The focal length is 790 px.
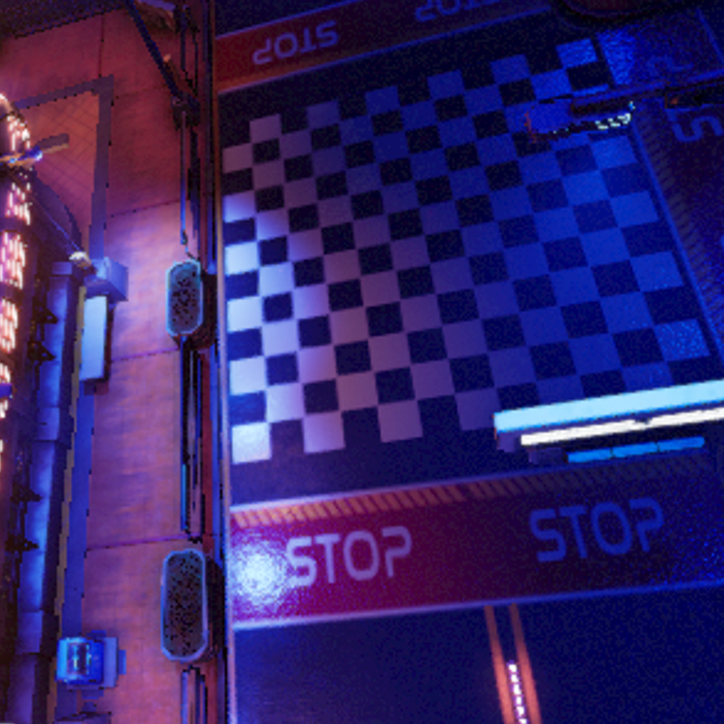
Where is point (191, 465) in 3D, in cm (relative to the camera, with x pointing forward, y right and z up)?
(1929, -430, -250)

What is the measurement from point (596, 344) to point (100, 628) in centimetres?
1313

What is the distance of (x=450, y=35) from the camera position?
78.6 ft

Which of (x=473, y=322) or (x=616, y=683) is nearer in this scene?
(x=616, y=683)

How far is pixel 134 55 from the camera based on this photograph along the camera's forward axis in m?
25.9

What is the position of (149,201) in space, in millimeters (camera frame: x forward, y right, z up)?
(23037, -6541, 4931)

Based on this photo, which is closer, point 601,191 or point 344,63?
point 601,191

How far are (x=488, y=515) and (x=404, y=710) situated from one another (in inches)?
170

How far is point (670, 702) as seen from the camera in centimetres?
1614

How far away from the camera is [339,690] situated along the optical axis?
668 inches

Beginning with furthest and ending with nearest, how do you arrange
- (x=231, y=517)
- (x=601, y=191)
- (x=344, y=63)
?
(x=344, y=63)
(x=601, y=191)
(x=231, y=517)

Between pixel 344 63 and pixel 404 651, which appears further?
pixel 344 63

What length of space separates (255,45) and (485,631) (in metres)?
18.9

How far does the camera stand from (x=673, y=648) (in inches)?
650

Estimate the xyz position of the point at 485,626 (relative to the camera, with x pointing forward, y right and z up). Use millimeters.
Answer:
(17094, 2325, -5271)

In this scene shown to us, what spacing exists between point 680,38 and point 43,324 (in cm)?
1907

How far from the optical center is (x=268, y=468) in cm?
1917

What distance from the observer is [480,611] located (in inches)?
678

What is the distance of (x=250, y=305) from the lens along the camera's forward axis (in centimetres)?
2115

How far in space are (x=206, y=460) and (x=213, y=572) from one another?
272 centimetres

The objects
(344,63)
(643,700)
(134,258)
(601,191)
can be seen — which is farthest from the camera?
(344,63)

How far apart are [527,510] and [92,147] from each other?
17175mm

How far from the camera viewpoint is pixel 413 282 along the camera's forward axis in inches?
812
